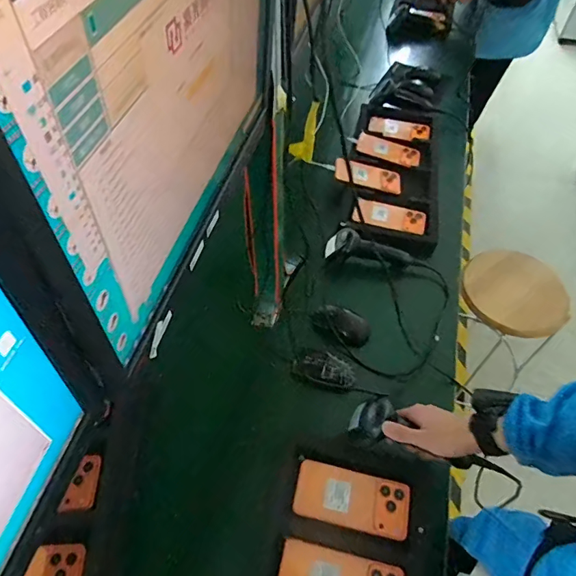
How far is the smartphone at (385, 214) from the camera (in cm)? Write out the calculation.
Edges: (352, 211), (425, 227)
True span across the line of sight ≈ 17.5 cm
Span in pixels = √((425 - 352)² + (227 - 211)²) = 75 px
Focal length ≈ 440 px
Depth = focal length · true span / span in pixels = 440 · 17.5 / 75 = 102.7 cm
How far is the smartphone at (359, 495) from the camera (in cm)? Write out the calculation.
Edges: (295, 486), (409, 514)
True span across the line of sight ≈ 17.2 cm
Span in pixels = √((409 - 295)² + (514 - 486)²) = 117 px
Depth = focal length · true span / span in pixels = 440 · 17.2 / 117 = 64.7 cm
